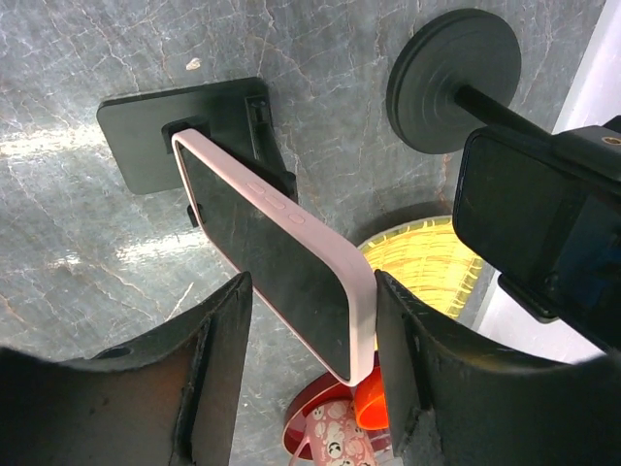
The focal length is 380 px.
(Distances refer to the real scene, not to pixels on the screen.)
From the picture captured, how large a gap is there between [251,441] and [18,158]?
1.738ft

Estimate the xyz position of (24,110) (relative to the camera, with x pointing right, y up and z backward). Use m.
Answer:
(-0.184, 0.078, -0.238)

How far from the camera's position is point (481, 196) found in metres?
0.209

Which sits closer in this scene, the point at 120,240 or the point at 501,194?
the point at 501,194

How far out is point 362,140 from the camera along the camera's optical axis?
0.320 m

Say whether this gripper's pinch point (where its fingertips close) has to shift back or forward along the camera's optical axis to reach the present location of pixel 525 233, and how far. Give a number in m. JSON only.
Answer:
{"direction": "forward", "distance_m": 0.040}

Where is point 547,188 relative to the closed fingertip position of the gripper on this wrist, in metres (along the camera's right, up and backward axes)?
(0.106, 0.039, -0.020)

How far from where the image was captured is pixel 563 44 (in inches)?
12.44

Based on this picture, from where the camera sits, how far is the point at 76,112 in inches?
9.72

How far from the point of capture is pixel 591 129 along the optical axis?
6.30 inches

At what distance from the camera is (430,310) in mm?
104

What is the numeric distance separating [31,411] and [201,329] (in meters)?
0.051

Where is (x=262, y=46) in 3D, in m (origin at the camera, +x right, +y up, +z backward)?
(-0.036, 0.126, -0.254)

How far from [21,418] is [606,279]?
19.5cm

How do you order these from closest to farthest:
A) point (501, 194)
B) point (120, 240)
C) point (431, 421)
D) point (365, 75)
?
point (431, 421), point (501, 194), point (365, 75), point (120, 240)

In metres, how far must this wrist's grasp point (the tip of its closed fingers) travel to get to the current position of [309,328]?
0.028

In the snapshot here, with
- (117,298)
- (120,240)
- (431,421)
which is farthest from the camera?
(117,298)

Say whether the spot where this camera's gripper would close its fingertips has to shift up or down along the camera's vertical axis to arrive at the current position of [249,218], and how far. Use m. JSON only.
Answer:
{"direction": "up", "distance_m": 0.025}

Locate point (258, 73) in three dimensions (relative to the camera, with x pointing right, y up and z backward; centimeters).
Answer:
(-4.0, 11.2, -26.4)

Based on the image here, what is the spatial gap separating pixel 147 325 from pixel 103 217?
0.136 metres

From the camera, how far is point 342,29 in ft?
0.856

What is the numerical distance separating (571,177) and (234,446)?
62.0 cm

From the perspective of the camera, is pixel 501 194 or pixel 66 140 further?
pixel 66 140

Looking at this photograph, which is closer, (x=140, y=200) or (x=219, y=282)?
(x=140, y=200)

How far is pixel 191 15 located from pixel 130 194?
13.9 cm

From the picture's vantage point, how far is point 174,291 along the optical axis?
0.366 metres

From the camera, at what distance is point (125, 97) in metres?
0.249
